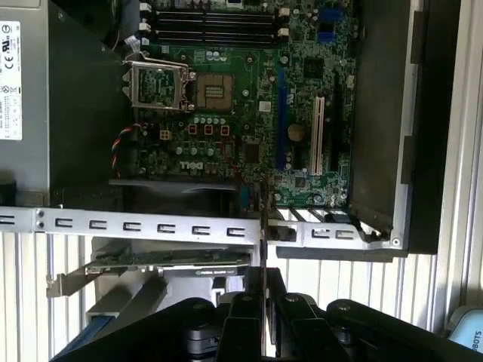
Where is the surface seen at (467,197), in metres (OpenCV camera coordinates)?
(0.273, 0.017, 0.357)

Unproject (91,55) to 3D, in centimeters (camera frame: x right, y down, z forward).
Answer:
(-12.7, -10.9, 25.0)

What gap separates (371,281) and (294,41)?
0.299 m

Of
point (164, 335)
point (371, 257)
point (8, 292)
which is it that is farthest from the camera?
point (8, 292)

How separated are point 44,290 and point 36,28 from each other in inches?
12.21

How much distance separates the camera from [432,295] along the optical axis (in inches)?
14.48

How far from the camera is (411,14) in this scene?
0.604ft

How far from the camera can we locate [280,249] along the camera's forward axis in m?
0.221

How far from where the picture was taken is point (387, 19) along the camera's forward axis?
9.99 inches

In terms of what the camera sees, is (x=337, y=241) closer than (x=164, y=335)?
No

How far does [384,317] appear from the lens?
0.101m

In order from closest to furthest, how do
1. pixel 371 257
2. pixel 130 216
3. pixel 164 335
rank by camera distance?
pixel 164 335 < pixel 130 216 < pixel 371 257

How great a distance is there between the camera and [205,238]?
0.621 ft

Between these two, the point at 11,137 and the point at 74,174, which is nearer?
the point at 11,137

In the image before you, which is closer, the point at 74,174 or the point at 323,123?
the point at 74,174

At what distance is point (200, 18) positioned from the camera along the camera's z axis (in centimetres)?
32.5

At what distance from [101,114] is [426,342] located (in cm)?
28.2

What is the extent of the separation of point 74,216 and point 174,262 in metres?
0.121

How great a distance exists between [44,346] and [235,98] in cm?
38.9

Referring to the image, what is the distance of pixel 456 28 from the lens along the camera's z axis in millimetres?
177

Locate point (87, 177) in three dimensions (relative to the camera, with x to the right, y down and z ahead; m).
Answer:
(-0.131, -0.006, 0.253)

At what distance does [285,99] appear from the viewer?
0.334 m

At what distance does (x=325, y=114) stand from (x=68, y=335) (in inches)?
16.32
